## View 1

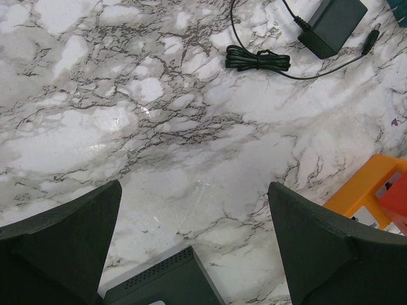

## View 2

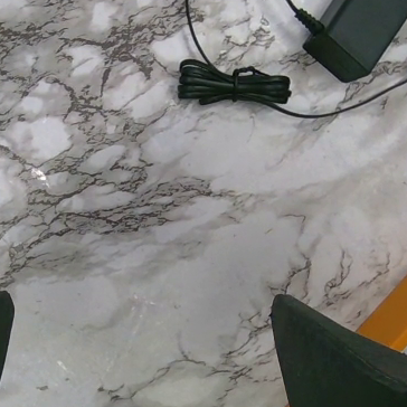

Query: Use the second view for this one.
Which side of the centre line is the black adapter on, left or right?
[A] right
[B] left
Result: A
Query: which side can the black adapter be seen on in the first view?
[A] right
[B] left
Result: A
